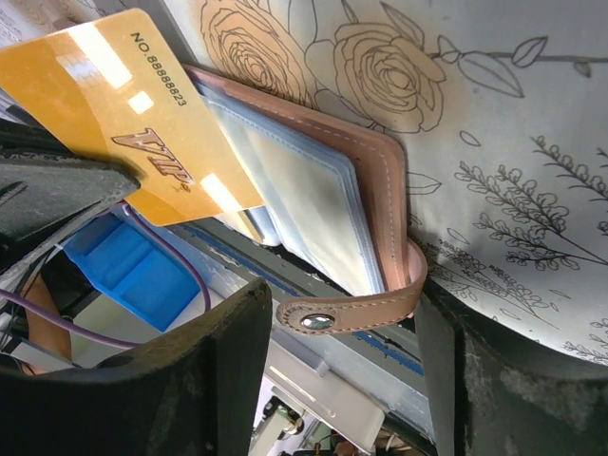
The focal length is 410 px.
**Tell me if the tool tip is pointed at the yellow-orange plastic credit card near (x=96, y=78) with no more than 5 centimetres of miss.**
nope

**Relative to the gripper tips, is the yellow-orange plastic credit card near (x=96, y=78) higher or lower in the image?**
higher

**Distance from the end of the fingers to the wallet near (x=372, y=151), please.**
6 centimetres

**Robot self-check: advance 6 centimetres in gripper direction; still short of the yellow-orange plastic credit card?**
nope

